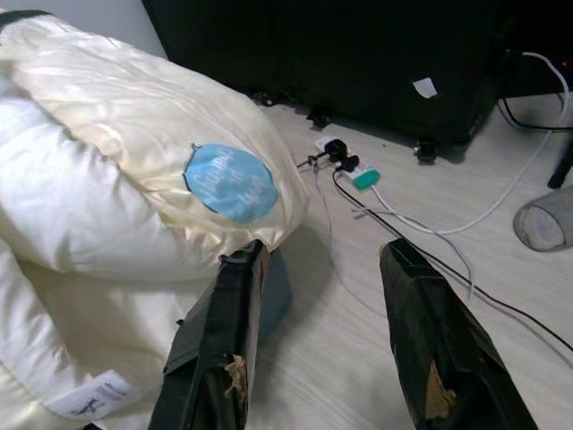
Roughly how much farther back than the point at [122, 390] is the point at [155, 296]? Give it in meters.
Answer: 0.045 m
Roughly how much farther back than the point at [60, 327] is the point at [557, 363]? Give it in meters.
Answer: 0.306 m
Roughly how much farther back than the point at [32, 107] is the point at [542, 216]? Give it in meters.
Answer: 0.443 m
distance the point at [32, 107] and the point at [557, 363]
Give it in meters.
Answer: 0.712 m
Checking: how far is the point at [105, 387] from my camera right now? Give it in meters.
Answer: 0.221 m
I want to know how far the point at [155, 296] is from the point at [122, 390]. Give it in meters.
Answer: 0.067 m
